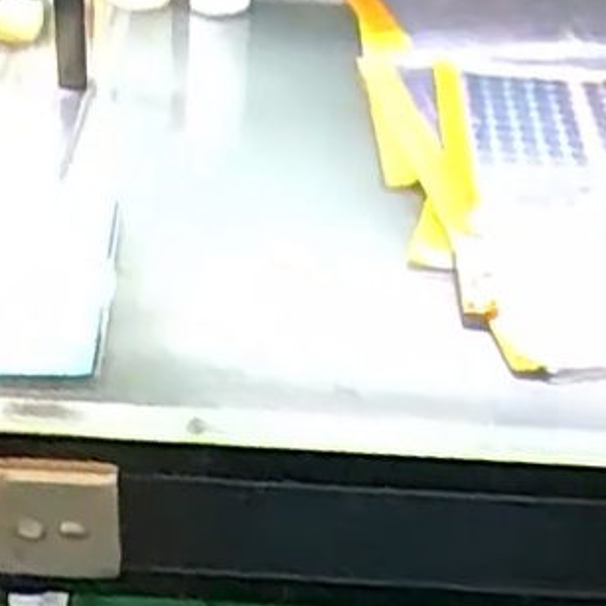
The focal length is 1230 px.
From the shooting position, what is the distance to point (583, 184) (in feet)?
3.752

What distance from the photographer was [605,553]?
32.75 inches

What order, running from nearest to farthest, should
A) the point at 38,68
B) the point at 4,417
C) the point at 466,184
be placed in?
the point at 4,417, the point at 466,184, the point at 38,68

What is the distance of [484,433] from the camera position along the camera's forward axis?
831 millimetres

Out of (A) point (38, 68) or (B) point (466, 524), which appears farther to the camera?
(A) point (38, 68)

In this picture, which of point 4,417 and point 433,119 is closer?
point 4,417

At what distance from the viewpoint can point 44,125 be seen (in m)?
1.332

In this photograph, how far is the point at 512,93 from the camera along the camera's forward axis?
1.259 metres

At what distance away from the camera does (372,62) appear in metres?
1.363

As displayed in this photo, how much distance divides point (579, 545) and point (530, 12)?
72.2 centimetres

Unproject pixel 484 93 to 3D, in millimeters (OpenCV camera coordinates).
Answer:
(174, -201, 1227)

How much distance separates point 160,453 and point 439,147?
1.783 feet

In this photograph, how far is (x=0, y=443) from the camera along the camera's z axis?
0.792 m

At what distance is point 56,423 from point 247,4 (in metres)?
0.920

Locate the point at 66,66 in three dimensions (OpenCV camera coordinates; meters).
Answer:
(-0.251, -0.250, 1.311)

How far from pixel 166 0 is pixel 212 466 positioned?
35.31 inches

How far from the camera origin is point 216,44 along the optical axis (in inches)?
62.06

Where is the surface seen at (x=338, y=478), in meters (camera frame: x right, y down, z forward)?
(0.023, 0.116, 0.811)

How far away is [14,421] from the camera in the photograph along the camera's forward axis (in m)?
0.789

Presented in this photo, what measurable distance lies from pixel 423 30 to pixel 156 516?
0.839m

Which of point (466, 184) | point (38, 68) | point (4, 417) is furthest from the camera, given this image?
point (38, 68)

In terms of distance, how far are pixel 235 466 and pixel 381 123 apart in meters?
0.616

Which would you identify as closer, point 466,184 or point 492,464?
point 492,464
